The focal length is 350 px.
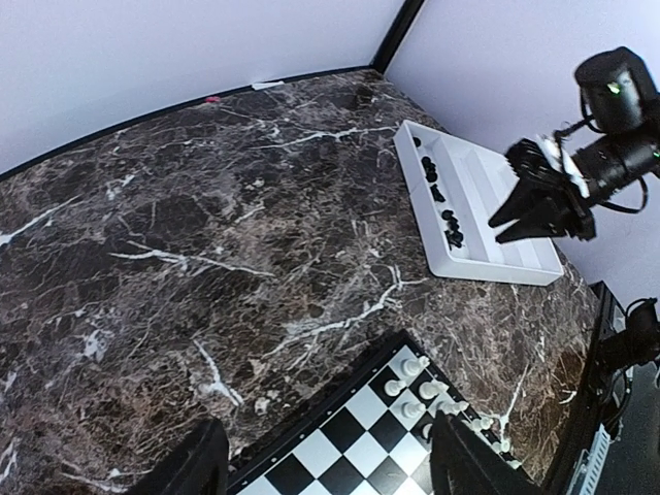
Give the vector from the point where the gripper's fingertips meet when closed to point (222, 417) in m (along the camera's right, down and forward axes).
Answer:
(-0.087, 0.089, 0.179)

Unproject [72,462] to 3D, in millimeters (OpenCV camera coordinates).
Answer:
(-202, 173, 201)

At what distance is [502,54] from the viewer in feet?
1.892

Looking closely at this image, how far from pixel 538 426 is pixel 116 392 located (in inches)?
19.24

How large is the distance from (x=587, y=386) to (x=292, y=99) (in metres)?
0.677

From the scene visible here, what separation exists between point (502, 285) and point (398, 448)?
12.01 inches

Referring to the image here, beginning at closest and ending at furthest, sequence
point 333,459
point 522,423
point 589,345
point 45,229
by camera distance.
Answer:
point 333,459 → point 45,229 → point 522,423 → point 589,345

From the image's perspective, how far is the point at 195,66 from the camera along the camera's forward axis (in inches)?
17.51

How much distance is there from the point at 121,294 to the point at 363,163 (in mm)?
372

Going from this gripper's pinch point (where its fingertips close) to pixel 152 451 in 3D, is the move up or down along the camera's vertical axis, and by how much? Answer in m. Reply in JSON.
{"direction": "down", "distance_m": 0.111}

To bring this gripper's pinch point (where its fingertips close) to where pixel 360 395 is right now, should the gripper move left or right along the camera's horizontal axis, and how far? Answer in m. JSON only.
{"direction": "right", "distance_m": 0.034}

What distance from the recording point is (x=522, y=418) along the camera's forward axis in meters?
0.365

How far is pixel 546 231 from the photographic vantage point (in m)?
0.302

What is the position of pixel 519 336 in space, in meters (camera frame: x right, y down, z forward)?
(0.279, 0.124, 0.437)

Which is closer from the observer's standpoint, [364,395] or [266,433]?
[266,433]

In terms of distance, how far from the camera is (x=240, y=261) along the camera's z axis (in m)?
0.358

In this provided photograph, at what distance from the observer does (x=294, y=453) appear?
25.9cm

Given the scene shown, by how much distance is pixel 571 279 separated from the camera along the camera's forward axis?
566 mm

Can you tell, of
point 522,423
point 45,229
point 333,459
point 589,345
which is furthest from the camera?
point 589,345

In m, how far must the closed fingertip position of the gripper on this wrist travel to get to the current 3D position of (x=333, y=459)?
0.214

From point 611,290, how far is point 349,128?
0.676 m

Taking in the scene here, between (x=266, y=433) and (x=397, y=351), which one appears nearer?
(x=266, y=433)

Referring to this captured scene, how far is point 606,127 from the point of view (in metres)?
0.235

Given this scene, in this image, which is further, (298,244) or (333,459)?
(298,244)

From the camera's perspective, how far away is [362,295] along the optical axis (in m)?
0.387

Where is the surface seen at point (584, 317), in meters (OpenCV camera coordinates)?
(0.485, 0.125, 0.521)

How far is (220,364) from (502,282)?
1.346 feet
